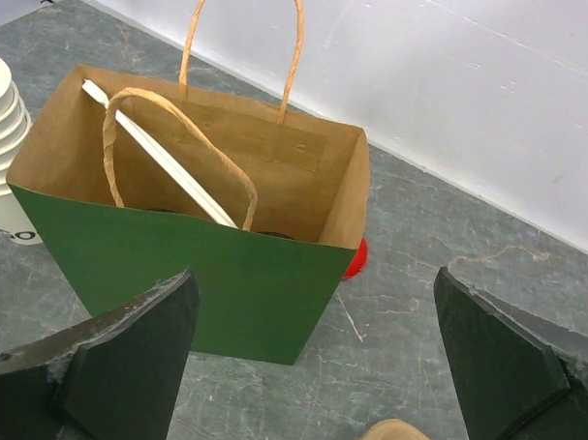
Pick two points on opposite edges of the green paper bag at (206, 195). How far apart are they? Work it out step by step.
Physical span ≈ 29.9 cm
Edge pixels: (141, 77), (296, 357)
Apparent span = √((296 − 141)² + (357 − 77)²) = 320 px
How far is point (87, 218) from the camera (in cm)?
25.3
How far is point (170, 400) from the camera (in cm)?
12.0
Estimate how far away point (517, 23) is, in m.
0.53
